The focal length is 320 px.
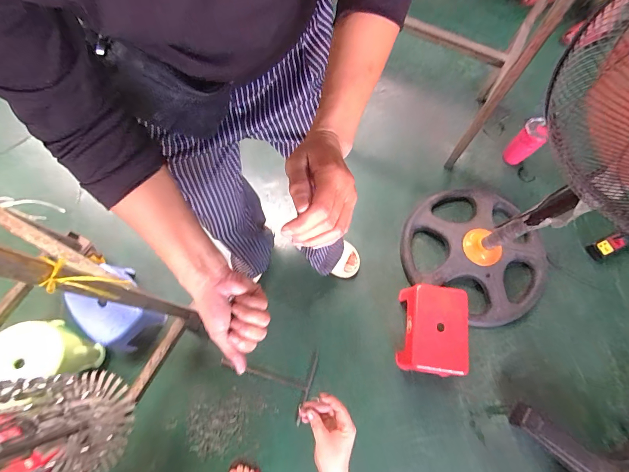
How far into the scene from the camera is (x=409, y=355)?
919 mm

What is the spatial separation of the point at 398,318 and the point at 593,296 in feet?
2.389

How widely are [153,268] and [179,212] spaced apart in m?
0.887

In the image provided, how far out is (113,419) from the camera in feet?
2.155

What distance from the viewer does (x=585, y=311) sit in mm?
1160

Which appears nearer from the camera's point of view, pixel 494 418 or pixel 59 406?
pixel 59 406

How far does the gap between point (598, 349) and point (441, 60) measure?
1.387 meters

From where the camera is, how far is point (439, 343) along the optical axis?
914 millimetres

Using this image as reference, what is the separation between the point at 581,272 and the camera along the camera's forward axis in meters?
1.177

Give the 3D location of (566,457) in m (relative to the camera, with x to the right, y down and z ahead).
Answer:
(0.732, 0.644, 0.919)

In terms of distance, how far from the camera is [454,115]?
1.466m

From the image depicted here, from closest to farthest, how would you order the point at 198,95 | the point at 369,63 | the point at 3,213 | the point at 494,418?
the point at 369,63 < the point at 198,95 < the point at 3,213 < the point at 494,418

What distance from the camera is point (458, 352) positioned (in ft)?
2.975

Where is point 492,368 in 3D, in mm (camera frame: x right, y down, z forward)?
(587, 436, 1044)

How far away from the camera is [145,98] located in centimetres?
39.8

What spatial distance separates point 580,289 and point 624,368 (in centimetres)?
27.8

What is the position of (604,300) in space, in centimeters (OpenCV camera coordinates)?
(103.7, 22.9, 113.3)

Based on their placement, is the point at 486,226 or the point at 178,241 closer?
the point at 178,241

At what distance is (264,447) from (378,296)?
1.941 ft

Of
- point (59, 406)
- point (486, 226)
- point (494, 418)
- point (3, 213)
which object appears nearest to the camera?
point (59, 406)

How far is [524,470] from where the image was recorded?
36.76 inches

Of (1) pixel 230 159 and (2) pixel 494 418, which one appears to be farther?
(2) pixel 494 418

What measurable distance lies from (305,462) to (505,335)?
0.761m
